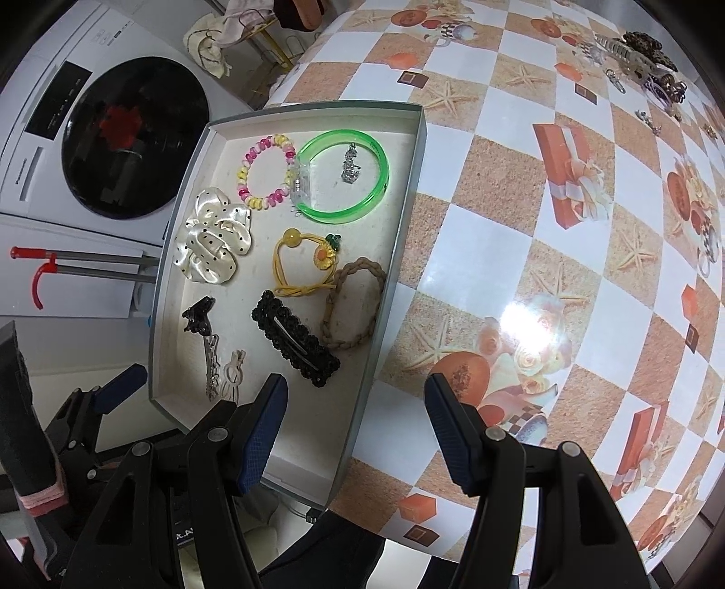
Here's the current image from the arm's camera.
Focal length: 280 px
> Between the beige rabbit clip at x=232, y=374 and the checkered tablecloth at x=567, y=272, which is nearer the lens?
the checkered tablecloth
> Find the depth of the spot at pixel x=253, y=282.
21.6 cm
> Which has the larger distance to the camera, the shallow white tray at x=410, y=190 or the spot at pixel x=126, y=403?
the spot at pixel x=126, y=403
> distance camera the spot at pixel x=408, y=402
18.3 cm
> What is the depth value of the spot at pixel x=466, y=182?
17.4 cm
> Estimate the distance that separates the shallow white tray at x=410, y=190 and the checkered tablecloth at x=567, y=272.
12.2 cm
